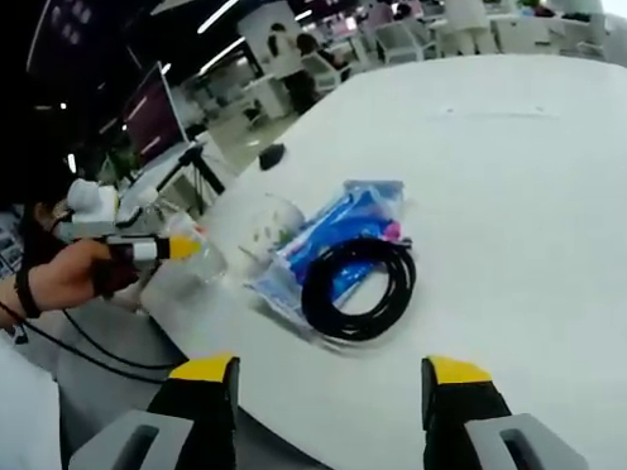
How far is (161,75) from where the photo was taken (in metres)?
0.49

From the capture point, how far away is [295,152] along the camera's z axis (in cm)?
63.2

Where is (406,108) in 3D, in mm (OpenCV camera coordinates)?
(217, -300, 555)

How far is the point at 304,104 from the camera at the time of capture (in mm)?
3323

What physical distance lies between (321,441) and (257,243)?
0.24 metres

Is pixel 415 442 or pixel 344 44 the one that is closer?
pixel 415 442

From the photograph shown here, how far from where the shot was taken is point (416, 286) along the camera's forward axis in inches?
9.62

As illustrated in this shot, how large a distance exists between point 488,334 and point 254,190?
0.52 m

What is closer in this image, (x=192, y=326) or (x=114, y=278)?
(x=114, y=278)

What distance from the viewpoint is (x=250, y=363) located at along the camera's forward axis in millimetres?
265

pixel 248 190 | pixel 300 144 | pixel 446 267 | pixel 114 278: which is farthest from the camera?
pixel 300 144

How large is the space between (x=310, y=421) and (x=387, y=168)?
1.196 feet

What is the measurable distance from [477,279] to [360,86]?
2.884 ft

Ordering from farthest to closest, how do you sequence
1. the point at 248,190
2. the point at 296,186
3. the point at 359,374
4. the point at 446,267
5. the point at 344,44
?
1. the point at 344,44
2. the point at 248,190
3. the point at 296,186
4. the point at 446,267
5. the point at 359,374

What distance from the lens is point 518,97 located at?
1.285 feet

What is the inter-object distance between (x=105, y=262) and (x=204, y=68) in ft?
16.83

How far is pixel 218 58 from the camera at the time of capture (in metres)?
3.90

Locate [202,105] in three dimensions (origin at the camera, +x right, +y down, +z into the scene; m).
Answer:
(-2.081, -2.407, 4.280)

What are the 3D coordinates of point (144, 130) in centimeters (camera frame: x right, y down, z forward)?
(-51.1, -31.2, 64.6)

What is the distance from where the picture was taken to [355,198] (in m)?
0.34

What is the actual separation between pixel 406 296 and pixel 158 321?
413 mm

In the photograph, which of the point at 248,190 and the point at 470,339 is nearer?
the point at 470,339

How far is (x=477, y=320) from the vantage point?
19.0 cm
